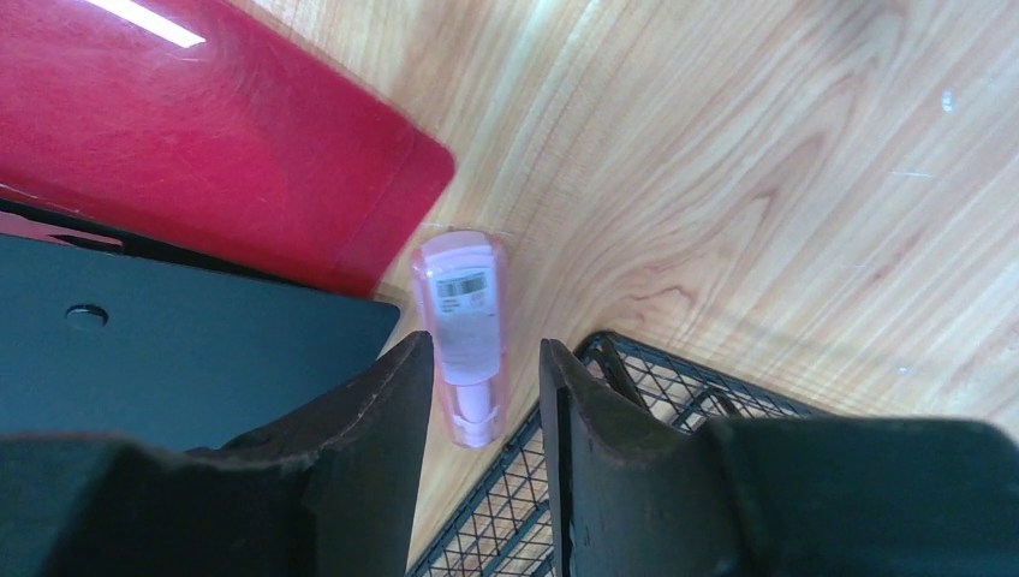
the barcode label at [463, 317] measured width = 18 mm
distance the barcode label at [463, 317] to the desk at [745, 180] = 95 mm
